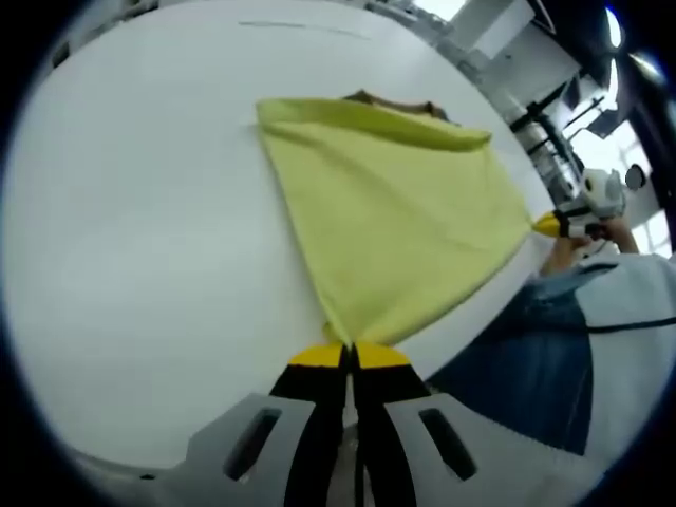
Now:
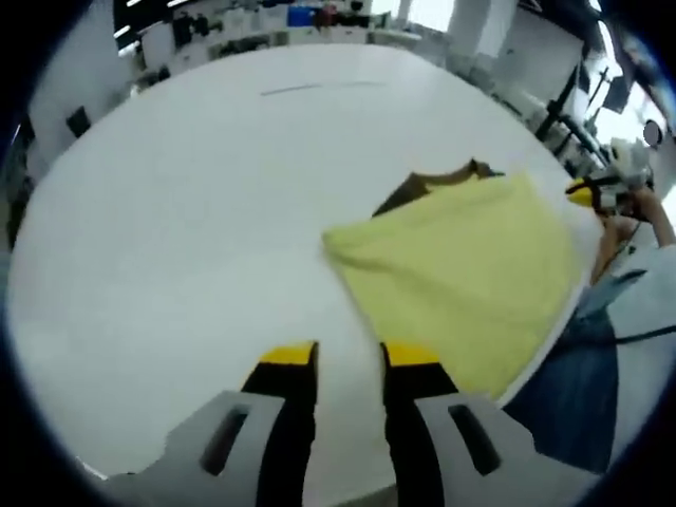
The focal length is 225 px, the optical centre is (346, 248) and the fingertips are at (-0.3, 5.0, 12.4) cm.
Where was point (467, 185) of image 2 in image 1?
[418, 117]
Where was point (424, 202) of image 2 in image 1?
[370, 108]
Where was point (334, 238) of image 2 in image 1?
[267, 108]
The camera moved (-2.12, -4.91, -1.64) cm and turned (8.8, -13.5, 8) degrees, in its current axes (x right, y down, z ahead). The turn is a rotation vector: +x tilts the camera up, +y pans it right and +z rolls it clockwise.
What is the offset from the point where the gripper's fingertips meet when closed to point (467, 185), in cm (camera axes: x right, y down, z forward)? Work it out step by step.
Same point in image 1: (418, 117)
Lens distortion: too large to triangulate
Estimated depth ≈ 24.9 cm
Right of the camera ≈ 15.4 cm
Down from the camera ≈ -8.0 cm
From the fingertips = (right, down, depth) - fingertips = (15.4, -8.0, 24.9) - (-0.3, 5.0, 12.4) = (15.7, -13.0, 12.5) cm
Between the fingers? no
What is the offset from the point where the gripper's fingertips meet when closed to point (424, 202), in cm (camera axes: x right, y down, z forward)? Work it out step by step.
Same point in image 1: (370, 108)
Lens distortion: too large to triangulate
Estimated depth ≈ 22.3 cm
Right of the camera ≈ 8.2 cm
Down from the camera ≈ -4.8 cm
From the fingertips = (right, down, depth) - fingertips = (8.2, -4.8, 22.3) - (-0.3, 5.0, 12.4) = (8.5, -9.8, 9.9) cm
Between the fingers? no
